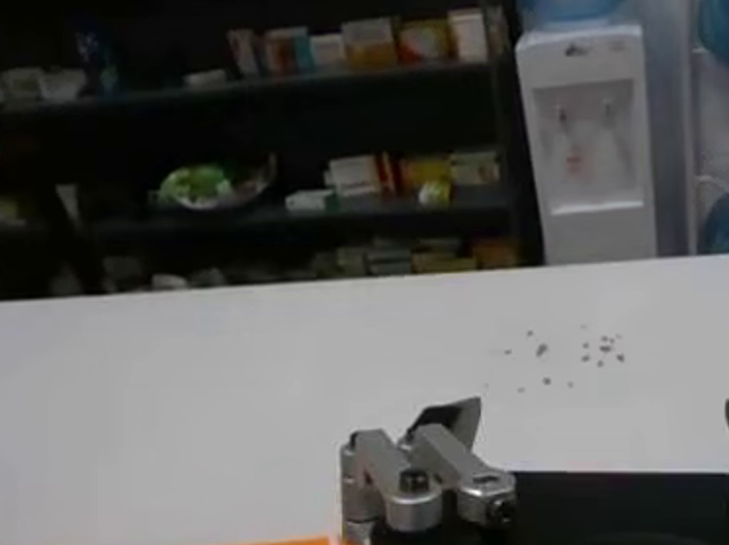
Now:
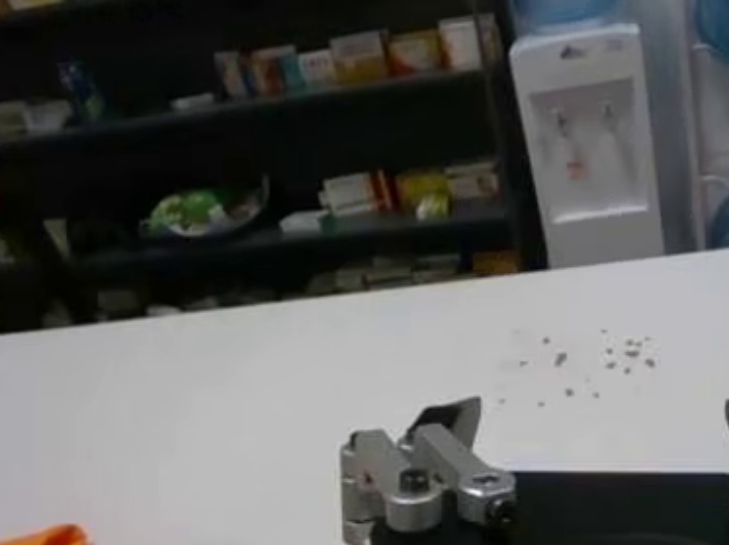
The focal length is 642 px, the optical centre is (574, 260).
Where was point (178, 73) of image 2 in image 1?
[192, 48]
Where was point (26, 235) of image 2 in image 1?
[39, 199]
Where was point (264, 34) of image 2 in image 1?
[278, 15]
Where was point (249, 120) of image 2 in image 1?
[259, 99]
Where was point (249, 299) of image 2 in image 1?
[251, 273]
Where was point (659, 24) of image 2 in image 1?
[662, 27]
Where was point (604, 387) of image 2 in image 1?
[578, 378]
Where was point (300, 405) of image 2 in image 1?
[305, 380]
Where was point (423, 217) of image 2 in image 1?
[424, 202]
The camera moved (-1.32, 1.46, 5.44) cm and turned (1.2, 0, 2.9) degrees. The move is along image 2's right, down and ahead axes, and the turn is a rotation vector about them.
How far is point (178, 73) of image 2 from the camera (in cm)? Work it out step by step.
Match in image 1: (192, 48)
Lens distortion: small
Without the rotation = (192, 48) rotated by (-1.2, 0, -2.9) degrees = (185, 82)
Parallax in y = 82 - 73 = 9 px, too small to triangulate
Estimated depth: about 190.2 cm
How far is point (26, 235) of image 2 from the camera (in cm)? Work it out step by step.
Match in image 1: (39, 199)
Lens distortion: small
Without the rotation = (39, 199) rotated by (-1.2, 0, -2.9) degrees = (38, 240)
Parallax in x = 38 - 26 = 12 px
Pixels from centre = 38 - 574 = -536 px
Depth = (focal length * move right - pixels from centre * move ahead) / parallax = (642 * (-1.32) - (-536) * 5.44) / 12 = (-847.44 - (-2915.84)) / 12 = 2068.4 / 12 = 172.4 cm
